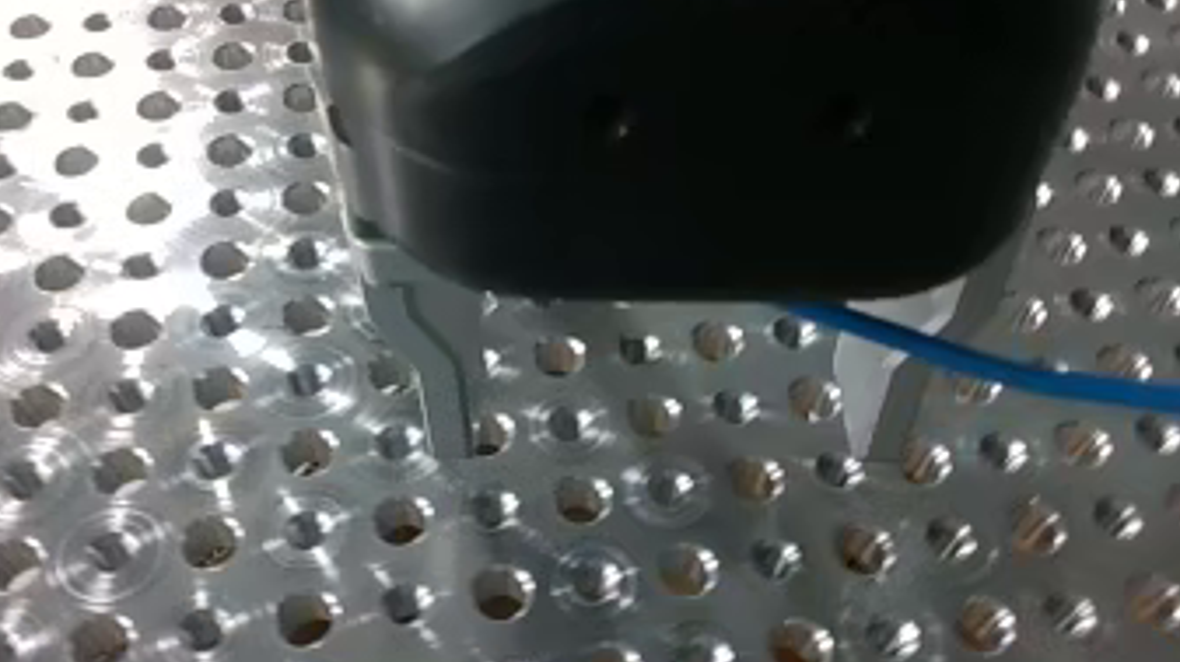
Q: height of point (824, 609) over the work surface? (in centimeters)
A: Around 0.0 centimeters
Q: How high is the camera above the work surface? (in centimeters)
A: Around 15.0 centimeters
